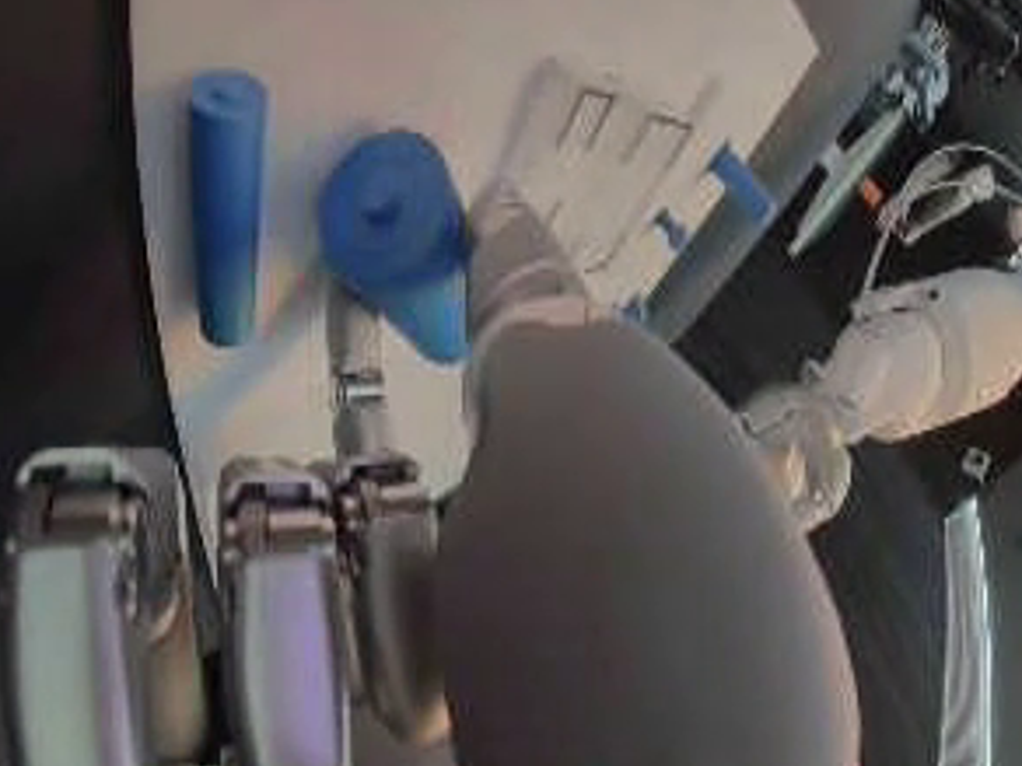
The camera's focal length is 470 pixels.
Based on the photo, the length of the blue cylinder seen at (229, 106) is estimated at 0.05 m.
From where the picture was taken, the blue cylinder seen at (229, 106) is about 0.07 m away.
